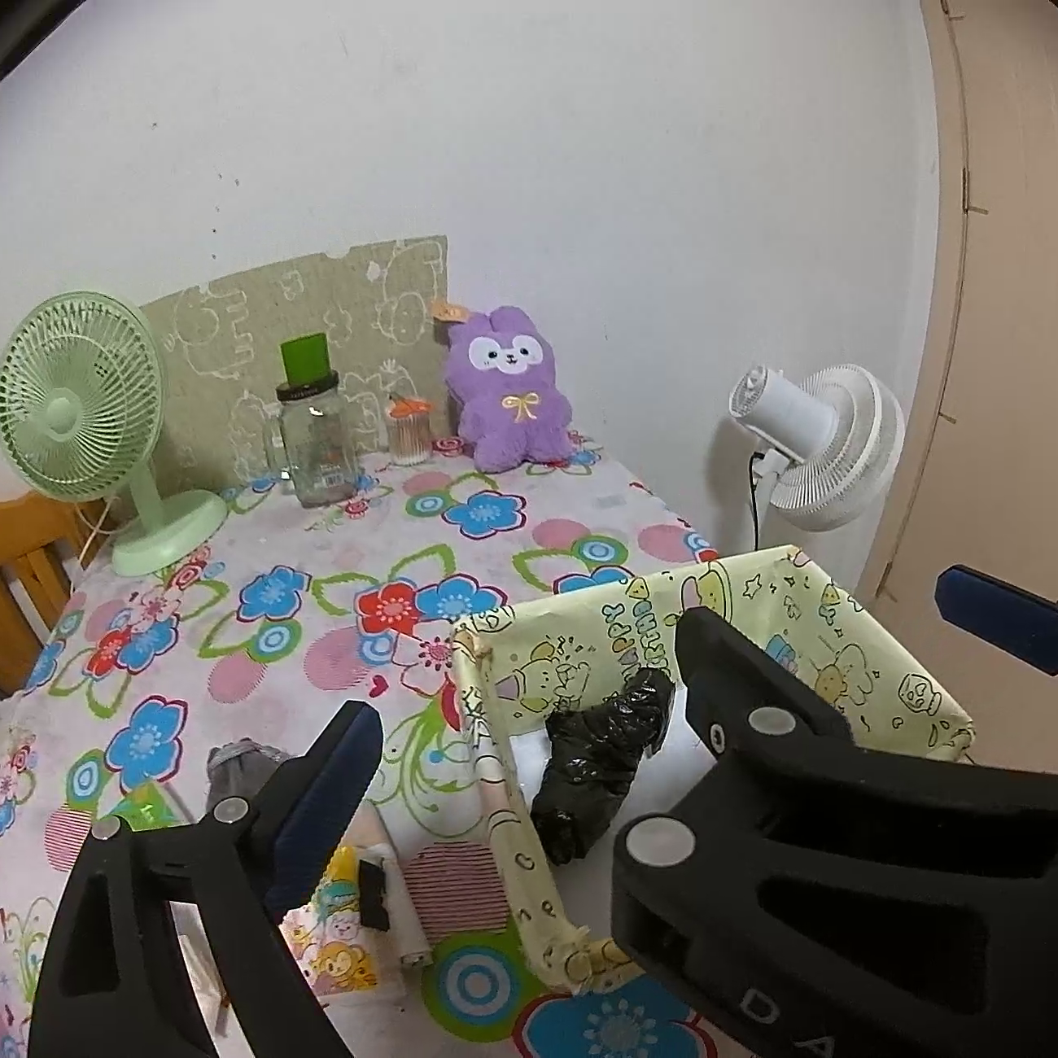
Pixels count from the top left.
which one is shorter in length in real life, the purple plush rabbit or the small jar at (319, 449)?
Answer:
small jar
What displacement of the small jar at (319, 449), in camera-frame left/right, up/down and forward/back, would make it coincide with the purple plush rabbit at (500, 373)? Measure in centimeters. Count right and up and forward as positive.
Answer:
18.7, 10.0, 7.0
